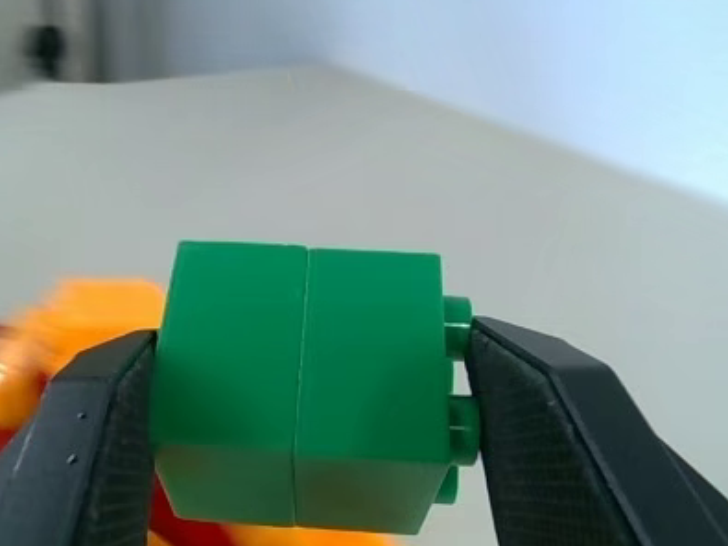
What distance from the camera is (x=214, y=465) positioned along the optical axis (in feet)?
0.32

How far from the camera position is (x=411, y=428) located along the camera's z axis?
3.73 inches

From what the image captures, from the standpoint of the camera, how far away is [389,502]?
0.345 ft

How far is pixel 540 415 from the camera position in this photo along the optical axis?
0.08m

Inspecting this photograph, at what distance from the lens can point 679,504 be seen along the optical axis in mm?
65

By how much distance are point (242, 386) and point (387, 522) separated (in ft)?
0.12

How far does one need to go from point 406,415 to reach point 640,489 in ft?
0.12

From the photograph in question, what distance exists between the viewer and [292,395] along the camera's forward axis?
96 millimetres

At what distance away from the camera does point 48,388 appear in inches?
2.93

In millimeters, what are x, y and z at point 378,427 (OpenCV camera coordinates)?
(2, 20, 95)

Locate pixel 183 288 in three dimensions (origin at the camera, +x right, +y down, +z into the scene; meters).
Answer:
(-0.026, 0.002, 0.102)

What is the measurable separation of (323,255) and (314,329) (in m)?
0.01

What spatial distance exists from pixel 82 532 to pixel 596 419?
49mm

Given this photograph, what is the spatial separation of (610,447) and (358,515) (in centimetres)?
5.2

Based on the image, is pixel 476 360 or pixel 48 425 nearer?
pixel 48 425

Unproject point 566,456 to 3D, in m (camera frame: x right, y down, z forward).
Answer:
(0.019, 0.017, 0.071)

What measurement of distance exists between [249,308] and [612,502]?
0.05 meters

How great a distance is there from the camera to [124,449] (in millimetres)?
75

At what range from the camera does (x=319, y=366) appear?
9.8 cm
